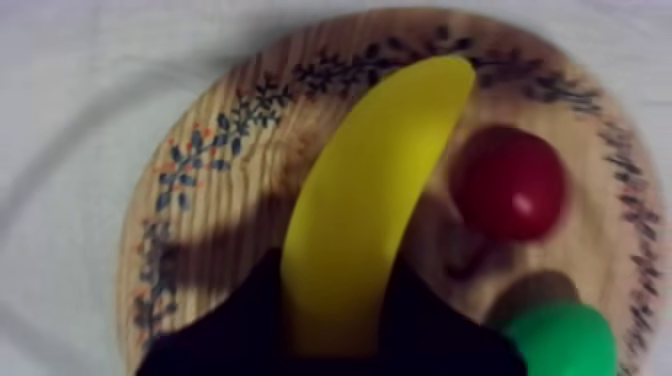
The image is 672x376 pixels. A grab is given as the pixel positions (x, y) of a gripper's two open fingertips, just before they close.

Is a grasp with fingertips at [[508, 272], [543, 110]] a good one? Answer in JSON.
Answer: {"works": true}

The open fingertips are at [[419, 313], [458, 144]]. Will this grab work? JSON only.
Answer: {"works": false, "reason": "slips"}

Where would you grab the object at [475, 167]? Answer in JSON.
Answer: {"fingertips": [[477, 258], [507, 107]]}

